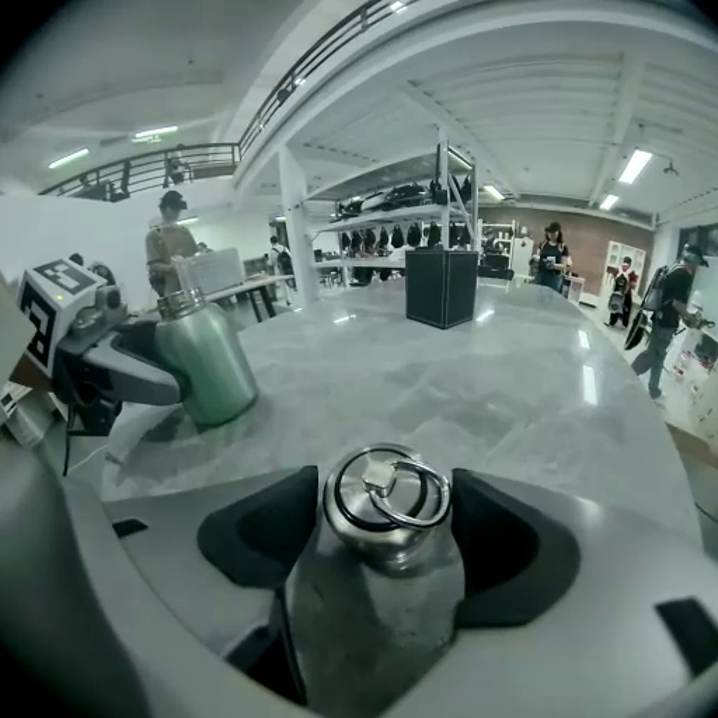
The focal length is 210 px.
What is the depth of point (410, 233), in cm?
205.6
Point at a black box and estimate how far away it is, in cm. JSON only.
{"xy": [442, 281], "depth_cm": 28.4}
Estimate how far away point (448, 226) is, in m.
1.267
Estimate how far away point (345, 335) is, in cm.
32.9
